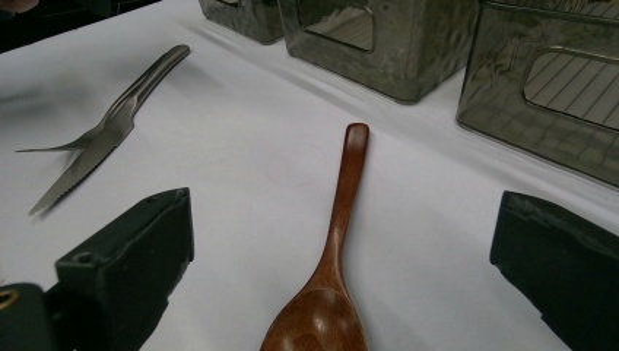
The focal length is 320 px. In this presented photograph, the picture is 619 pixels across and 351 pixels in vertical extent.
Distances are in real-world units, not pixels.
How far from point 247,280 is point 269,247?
0.064ft

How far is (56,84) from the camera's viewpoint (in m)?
0.341

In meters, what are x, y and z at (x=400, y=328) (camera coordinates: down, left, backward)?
(0.062, -0.037, -0.129)

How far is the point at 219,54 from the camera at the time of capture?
0.336 m

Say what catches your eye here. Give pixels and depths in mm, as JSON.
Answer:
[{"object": "brown wooden spoon", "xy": [339, 242], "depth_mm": 150}, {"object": "serrated knife", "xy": [72, 179], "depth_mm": 219}, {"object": "metal fork", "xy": [88, 138], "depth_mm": 254}]

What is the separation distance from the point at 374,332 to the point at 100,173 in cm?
21.3

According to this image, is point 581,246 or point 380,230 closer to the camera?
point 581,246

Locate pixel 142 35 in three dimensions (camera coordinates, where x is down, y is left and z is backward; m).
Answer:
(-0.180, 0.216, -0.408)

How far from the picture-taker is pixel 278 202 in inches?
7.28

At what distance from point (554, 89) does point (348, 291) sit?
20.1 centimetres

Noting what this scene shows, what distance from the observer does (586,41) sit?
0.137 metres

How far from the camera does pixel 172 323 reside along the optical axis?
14.4cm

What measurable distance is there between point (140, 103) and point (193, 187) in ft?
0.441

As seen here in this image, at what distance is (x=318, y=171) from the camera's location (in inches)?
7.77

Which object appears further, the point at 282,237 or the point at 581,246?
the point at 282,237

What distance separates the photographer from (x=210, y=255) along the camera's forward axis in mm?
167

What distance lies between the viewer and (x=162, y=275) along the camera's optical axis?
0.070 m
